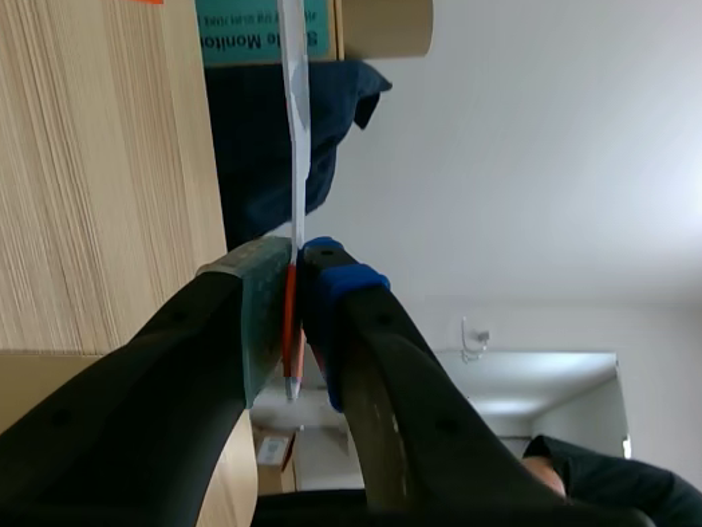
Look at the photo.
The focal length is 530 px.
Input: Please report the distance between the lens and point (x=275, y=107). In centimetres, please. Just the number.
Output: 50.0
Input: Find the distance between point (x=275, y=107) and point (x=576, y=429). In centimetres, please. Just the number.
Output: 255.9
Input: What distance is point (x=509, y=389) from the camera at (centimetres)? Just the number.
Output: 266.6
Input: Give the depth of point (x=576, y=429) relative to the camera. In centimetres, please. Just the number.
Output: 256.5
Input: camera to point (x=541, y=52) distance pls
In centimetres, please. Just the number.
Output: 109.2
